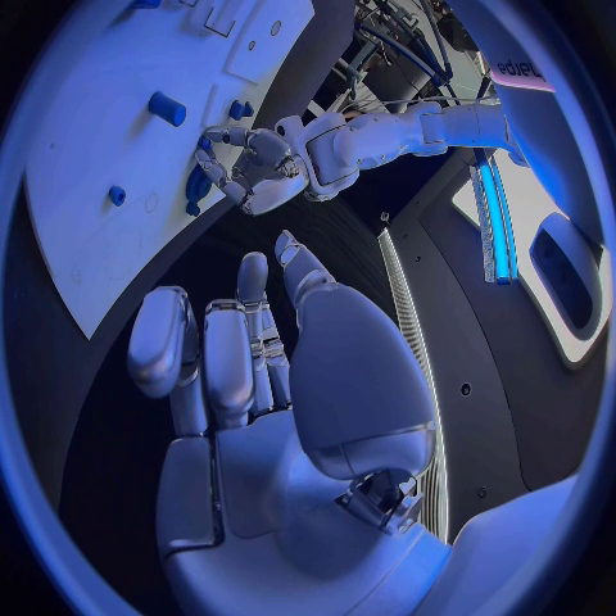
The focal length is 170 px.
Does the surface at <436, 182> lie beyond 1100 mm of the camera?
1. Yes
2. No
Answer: 1
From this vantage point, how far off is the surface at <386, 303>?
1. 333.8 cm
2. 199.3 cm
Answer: 2
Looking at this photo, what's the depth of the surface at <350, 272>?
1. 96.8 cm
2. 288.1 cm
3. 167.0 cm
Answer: 3
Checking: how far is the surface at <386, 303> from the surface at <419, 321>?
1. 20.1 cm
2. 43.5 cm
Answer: 2
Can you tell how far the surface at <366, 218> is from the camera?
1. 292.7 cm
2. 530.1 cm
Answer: 1
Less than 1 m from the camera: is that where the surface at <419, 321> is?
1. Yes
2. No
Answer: 2
